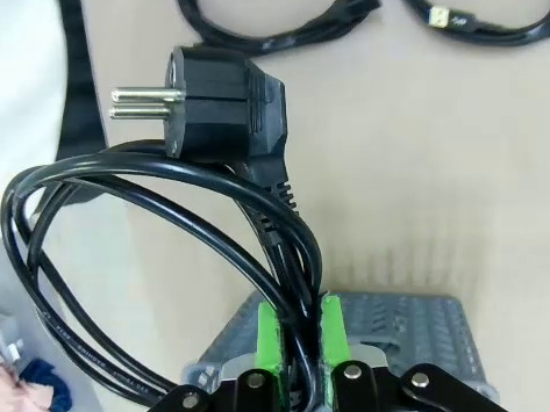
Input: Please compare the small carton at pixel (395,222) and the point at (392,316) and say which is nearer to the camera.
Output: I can't tell, because I don't see any small carton.
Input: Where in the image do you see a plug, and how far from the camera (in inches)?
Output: (218,101), 5 inches
